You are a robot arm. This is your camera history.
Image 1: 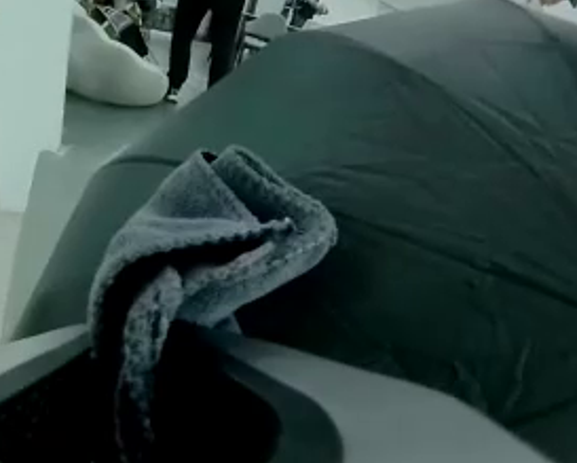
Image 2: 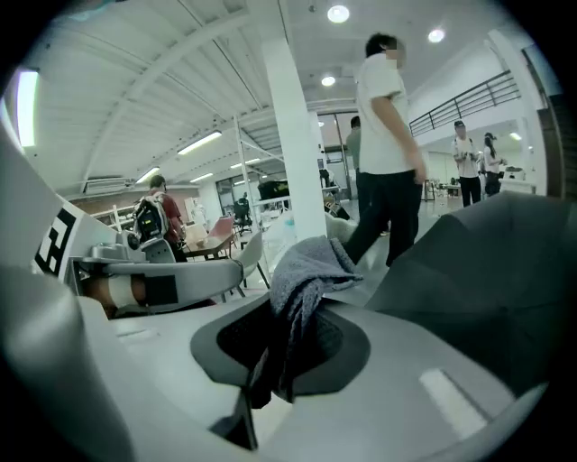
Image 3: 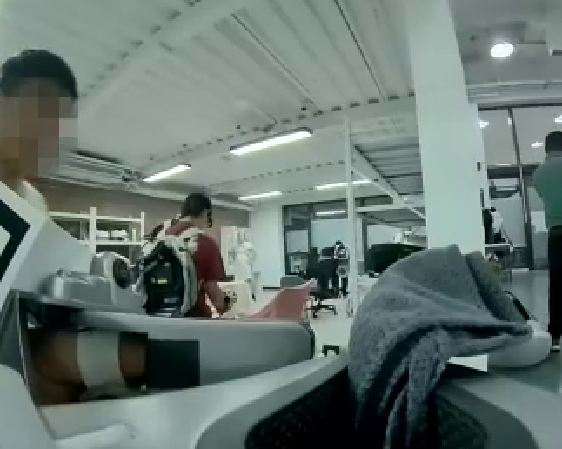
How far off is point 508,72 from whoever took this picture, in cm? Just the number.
395.0
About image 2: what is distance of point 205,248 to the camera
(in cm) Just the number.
133.2
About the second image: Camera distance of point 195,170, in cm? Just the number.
456.7
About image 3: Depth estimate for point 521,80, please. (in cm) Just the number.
386.9
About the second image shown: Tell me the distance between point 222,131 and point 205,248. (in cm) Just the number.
250.1
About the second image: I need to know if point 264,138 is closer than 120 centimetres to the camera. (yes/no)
No
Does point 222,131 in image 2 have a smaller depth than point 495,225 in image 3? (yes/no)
Yes
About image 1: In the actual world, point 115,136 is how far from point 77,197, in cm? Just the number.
51.8
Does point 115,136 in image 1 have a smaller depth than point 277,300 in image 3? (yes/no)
Yes
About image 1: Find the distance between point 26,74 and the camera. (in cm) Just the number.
69.0
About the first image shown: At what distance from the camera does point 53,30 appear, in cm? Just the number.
66.3
